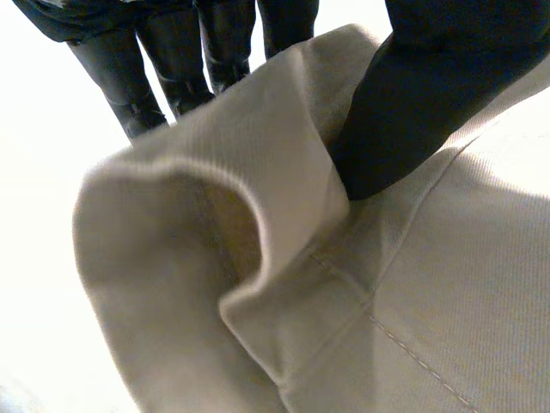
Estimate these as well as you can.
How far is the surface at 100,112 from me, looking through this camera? 59.7 cm.
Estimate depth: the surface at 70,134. 59.1 cm.
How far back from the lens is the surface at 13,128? 58.1 cm.
